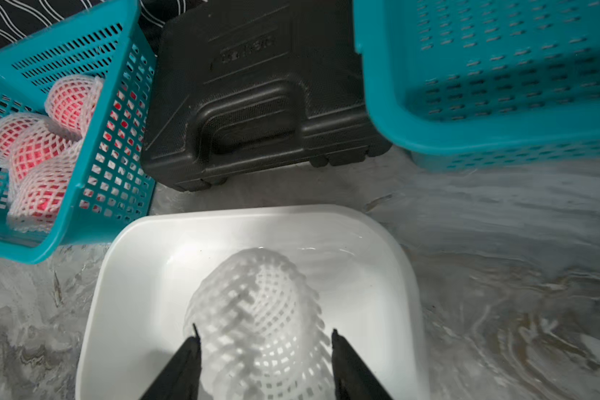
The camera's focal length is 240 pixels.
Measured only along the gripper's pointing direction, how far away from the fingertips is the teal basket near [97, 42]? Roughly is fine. 29 cm.
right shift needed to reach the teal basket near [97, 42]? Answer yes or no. No.
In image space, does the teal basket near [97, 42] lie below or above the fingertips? Above.
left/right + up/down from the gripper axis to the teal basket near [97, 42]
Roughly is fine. Left by 21 cm, then up by 13 cm.
